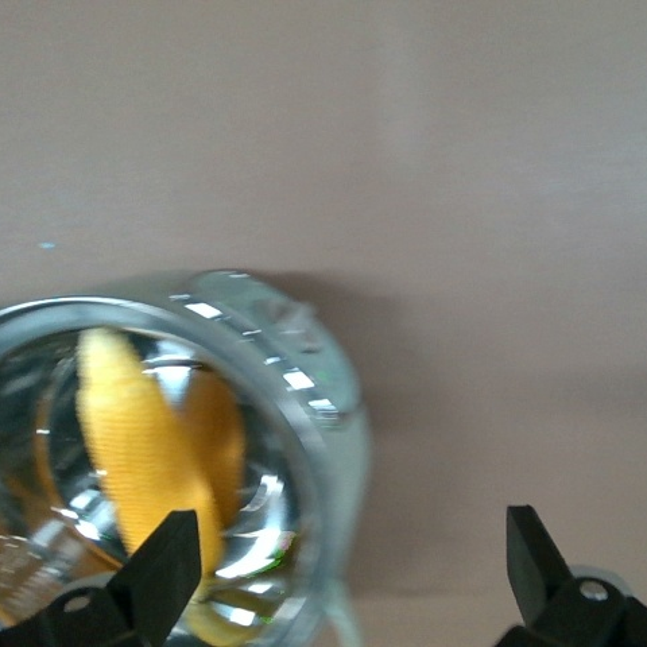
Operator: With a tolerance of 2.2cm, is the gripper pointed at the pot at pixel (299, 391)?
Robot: No
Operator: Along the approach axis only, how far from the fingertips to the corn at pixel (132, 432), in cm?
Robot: 9.2cm
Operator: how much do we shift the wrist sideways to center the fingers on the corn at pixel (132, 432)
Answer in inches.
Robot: Left: 4.5in
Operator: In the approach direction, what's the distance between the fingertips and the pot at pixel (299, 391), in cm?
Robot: 9.2cm
